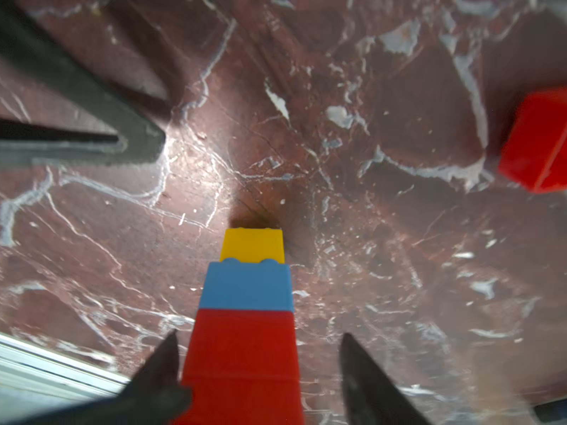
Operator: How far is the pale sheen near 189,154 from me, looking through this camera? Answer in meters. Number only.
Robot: 0.112
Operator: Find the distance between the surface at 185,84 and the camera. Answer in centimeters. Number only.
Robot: 9.5
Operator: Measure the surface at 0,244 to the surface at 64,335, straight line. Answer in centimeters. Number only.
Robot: 10.4
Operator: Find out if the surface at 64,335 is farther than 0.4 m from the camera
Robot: No
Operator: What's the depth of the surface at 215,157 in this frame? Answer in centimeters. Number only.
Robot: 11.4
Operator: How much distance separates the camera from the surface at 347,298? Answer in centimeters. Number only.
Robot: 18.0
